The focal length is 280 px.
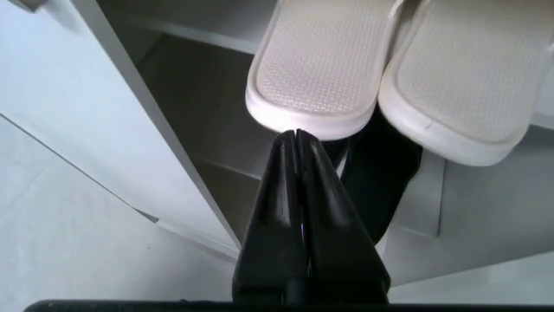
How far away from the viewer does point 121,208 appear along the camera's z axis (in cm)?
71.1

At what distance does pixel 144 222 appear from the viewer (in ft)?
2.256

